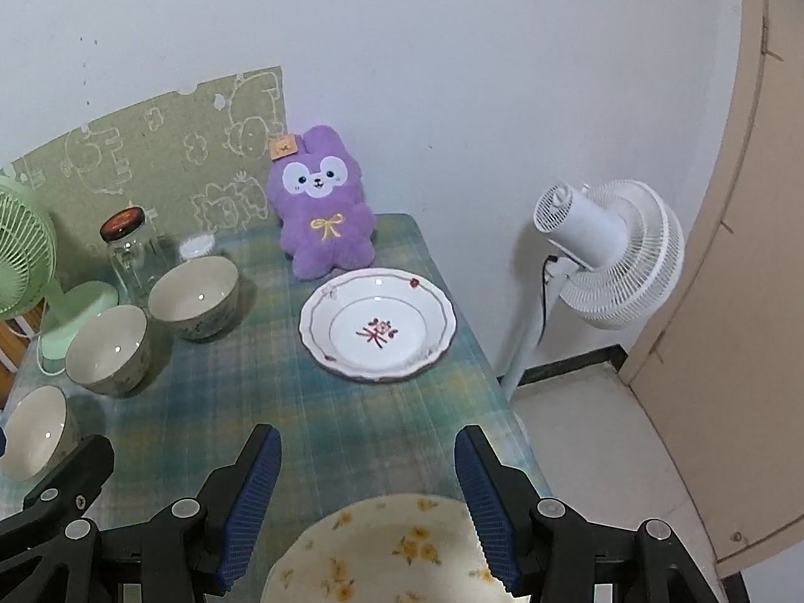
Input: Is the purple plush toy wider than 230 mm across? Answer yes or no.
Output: No.
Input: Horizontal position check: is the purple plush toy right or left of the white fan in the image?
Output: Left.
